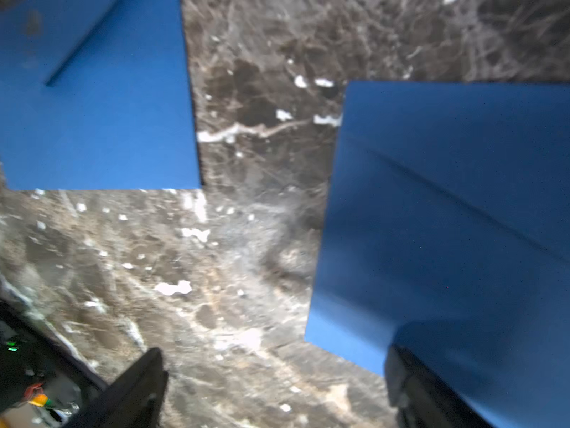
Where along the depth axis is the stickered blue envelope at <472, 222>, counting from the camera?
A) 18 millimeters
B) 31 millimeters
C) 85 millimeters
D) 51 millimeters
C

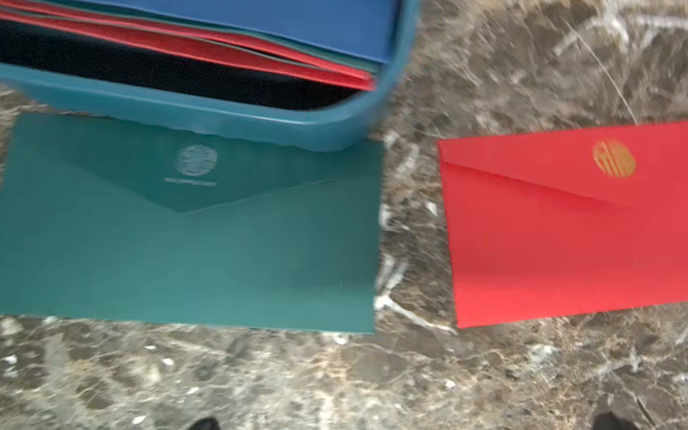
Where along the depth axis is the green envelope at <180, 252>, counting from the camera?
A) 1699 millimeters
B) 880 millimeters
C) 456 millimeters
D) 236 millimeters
D

